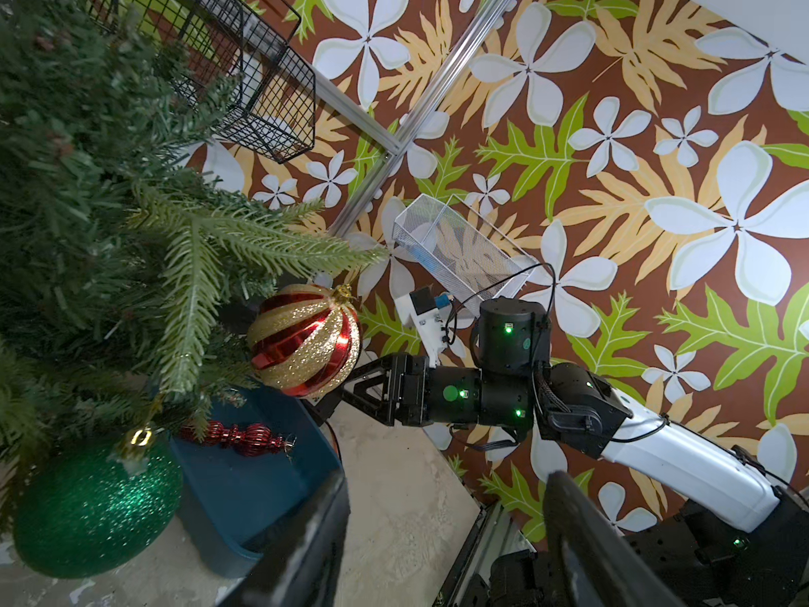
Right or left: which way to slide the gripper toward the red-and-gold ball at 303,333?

Left, no doubt.

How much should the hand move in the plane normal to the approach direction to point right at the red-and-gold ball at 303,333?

To line the gripper up with the red-and-gold ball at 303,333 in its own frame, it should move 9.1 centimeters to the left and 2.6 centimeters down.

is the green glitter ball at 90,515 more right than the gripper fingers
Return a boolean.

False

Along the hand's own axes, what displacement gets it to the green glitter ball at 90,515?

Move 15.2 centimeters to the left, 5.4 centimeters down and 2.8 centimeters forward.

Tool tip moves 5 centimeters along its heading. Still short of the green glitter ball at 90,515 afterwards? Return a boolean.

False

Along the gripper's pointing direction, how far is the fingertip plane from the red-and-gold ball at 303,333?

Close to 11.9 centimeters.

